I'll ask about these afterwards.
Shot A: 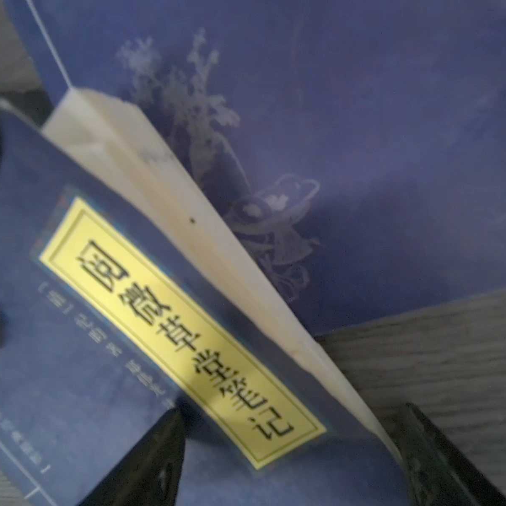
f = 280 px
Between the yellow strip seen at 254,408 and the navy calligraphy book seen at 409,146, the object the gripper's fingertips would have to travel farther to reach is the navy calligraphy book.
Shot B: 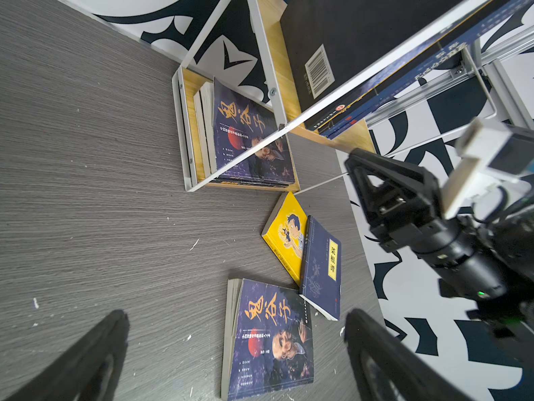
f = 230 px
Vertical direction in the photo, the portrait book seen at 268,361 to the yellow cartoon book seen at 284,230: up.
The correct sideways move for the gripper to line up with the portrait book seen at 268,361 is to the right.
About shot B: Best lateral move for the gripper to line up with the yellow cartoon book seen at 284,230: right.
